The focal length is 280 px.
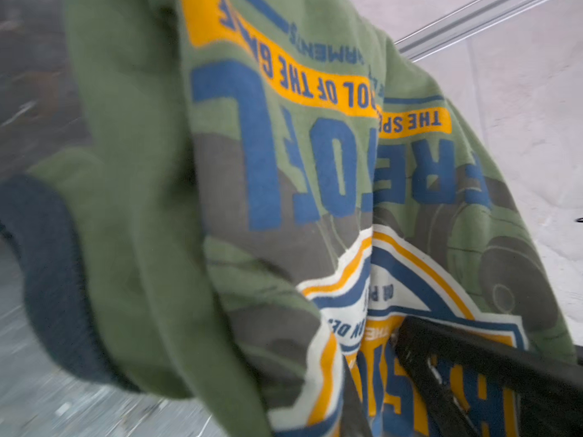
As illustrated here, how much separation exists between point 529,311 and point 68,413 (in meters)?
0.219

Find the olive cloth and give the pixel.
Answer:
[264,173]

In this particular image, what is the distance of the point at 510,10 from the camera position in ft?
1.262

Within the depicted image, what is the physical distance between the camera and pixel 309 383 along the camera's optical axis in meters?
0.058

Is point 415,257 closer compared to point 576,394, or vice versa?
point 576,394

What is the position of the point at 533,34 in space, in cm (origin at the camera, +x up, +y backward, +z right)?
(25.3, -37.7, 35.7)

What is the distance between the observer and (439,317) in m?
0.100

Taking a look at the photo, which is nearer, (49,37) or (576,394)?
(576,394)

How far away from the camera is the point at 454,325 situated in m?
0.096

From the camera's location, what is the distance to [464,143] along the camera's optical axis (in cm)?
11.0

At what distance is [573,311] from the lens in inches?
15.36

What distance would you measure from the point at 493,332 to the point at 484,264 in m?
0.021

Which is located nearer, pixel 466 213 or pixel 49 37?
pixel 466 213

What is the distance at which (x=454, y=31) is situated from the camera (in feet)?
1.413

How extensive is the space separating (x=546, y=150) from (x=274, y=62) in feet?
1.635

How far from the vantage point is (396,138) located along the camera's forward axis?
0.399 feet

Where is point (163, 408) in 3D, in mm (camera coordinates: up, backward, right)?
(-117, -193, -83)

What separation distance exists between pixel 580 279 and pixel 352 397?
0.527 metres
